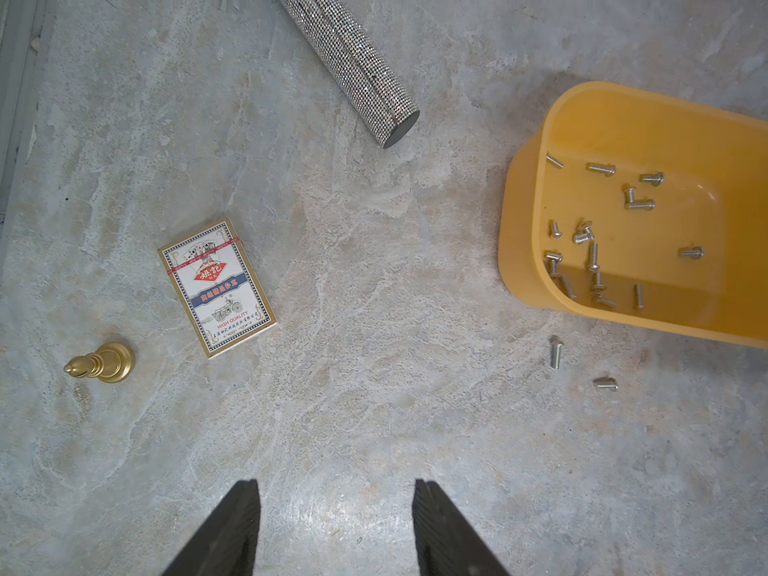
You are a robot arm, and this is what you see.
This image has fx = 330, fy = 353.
* **fingers-to-yellow box at pixel (690,141) vertical offset, tool frame:** 0.078m up.
* **fingers-to-screw at pixel (606,169) vertical offset, tool frame:** 0.055m up.
* **required lateral move for the screw at pixel (606,169):** Right.
* **the yellow box at pixel (690,141) lateral offset relative to the gripper:** 0.287m right.
